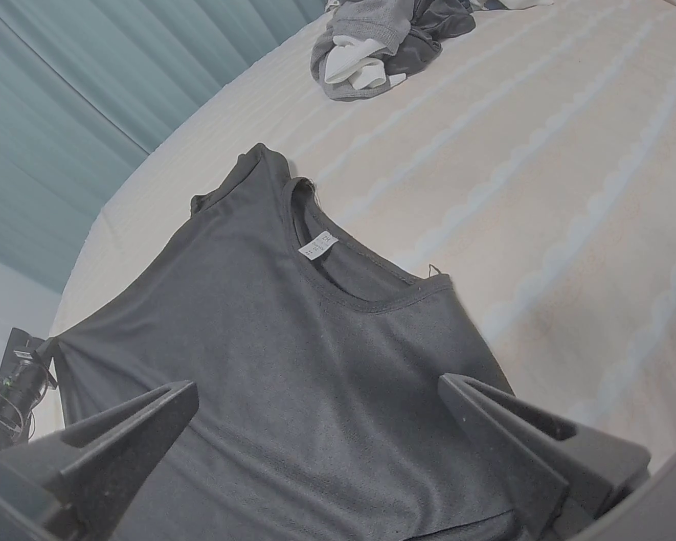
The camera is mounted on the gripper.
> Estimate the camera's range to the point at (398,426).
Roughly 14.1 cm
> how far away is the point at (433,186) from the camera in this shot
Roughly 22.0 cm
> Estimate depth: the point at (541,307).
Roughly 14.3 cm
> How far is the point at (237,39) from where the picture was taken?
Roughly 97.5 cm
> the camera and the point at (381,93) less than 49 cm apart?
Yes
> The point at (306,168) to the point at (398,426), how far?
Roughly 28.7 cm
